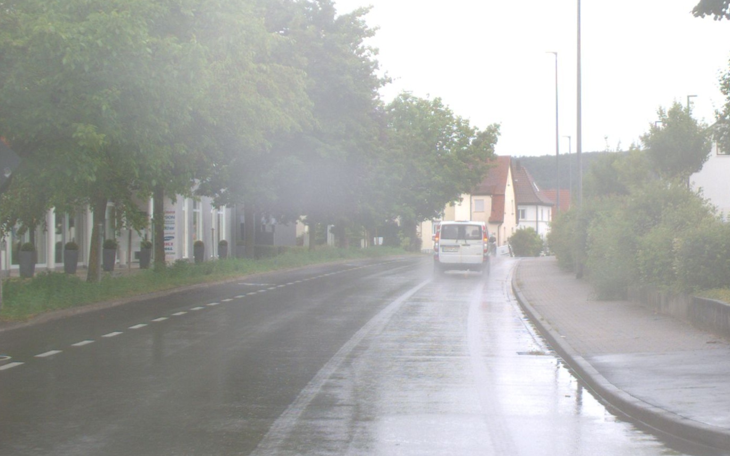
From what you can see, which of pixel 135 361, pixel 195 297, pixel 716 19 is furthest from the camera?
pixel 135 361

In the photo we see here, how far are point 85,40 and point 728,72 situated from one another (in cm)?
1574

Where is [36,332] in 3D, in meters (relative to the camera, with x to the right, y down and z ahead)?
(-4.53, 1.42, 25.33)

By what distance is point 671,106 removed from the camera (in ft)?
194

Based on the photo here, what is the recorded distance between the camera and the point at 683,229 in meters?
28.3

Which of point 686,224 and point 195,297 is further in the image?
point 195,297

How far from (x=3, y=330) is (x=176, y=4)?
7439 millimetres

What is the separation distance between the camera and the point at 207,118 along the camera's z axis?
36.0m

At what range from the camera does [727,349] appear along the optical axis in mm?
20900

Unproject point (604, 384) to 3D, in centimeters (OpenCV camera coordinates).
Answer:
(234, 152, 1783)

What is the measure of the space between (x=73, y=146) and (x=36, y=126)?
4.58 meters

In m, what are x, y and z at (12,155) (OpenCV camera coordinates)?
(-5.49, -1.12, 28.60)

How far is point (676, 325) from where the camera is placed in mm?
26072

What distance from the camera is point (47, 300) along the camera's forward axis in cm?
2864

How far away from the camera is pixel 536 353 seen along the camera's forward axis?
894 inches

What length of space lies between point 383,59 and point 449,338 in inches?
438

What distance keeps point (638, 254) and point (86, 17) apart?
10.6 m

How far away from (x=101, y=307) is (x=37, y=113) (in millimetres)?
3446

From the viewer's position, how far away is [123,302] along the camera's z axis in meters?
33.1

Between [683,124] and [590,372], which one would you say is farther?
[683,124]

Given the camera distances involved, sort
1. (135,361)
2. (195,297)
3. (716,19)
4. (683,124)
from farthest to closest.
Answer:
(683,124) > (135,361) > (195,297) > (716,19)

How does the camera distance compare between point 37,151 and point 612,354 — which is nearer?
point 612,354

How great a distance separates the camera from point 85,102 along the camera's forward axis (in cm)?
3003
